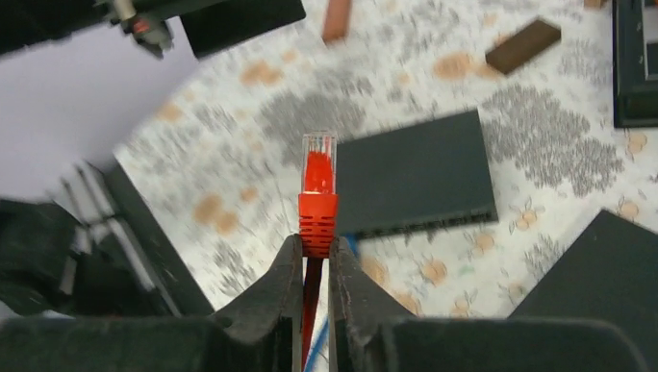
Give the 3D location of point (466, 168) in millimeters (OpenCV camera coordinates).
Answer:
(105, -13, 324)

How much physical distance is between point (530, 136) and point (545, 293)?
5.67 inches

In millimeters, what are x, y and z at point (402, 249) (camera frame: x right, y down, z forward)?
(59, 51, 337)

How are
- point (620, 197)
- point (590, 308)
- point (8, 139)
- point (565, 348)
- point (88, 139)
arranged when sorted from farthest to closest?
point (88, 139), point (8, 139), point (620, 197), point (590, 308), point (565, 348)

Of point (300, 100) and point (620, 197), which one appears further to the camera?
point (300, 100)

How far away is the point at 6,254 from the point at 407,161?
0.338 meters

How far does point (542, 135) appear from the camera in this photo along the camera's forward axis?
0.341m

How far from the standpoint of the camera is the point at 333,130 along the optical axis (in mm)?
449

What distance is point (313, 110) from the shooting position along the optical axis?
482 mm

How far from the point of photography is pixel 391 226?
1.074 ft

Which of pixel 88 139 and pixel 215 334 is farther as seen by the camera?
pixel 88 139

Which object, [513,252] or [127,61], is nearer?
[513,252]

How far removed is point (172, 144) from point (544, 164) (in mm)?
458

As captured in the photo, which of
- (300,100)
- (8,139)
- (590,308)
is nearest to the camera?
(590,308)

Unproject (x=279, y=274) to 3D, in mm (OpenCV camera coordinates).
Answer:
(-13, 22, 104)

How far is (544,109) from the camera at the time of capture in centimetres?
35.4

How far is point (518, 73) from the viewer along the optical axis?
1.266 ft

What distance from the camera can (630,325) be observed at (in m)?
0.226

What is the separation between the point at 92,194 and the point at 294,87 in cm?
33.4

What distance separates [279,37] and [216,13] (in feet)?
1.196

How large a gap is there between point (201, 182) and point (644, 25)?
0.443 m

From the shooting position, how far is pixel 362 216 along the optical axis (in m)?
0.340

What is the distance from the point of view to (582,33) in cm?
38.1
